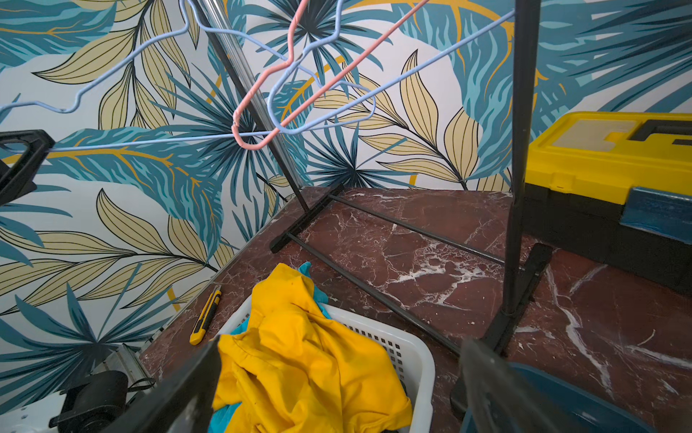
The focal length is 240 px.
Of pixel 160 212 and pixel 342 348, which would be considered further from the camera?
pixel 160 212

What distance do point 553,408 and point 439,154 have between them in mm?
673

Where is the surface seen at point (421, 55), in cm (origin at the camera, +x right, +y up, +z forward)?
(18.8, 33.8, 56.0)

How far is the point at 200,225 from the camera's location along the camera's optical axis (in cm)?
78.5

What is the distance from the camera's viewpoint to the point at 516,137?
233 mm

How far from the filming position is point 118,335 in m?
0.646

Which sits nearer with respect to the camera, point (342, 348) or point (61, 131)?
point (342, 348)

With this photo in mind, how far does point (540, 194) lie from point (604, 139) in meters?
0.104

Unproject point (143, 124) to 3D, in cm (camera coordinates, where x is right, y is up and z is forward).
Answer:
(-52.2, 22.0, 64.5)

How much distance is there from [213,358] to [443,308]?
1.415ft

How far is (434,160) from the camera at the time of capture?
685 mm

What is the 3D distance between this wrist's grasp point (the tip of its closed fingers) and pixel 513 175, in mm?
257

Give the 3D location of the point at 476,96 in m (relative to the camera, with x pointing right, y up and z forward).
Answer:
(0.310, 0.245, 0.549)

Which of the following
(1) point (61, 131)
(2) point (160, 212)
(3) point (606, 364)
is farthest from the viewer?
(2) point (160, 212)

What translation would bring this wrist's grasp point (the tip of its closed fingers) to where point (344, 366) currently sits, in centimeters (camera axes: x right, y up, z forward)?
(0.5, -13.1, 21.4)

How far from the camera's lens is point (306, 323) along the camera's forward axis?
0.349 m

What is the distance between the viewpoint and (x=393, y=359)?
33.9 centimetres

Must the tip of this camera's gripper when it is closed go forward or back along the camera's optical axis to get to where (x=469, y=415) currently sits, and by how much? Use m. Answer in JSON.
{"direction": "forward", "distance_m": 0.173}

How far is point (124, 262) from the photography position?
25.28 inches

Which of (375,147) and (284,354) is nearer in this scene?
(284,354)

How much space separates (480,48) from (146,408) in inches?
26.00

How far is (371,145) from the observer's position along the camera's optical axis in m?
0.765

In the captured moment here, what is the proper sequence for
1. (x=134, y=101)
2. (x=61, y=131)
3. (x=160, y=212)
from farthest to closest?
1. (x=160, y=212)
2. (x=134, y=101)
3. (x=61, y=131)

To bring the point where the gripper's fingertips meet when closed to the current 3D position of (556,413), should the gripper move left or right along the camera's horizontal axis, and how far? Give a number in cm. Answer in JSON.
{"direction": "right", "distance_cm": 5.3}

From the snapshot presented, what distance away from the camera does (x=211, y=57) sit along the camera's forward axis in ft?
2.506

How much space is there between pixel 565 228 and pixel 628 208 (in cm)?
9.5

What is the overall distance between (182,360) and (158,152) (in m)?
0.509
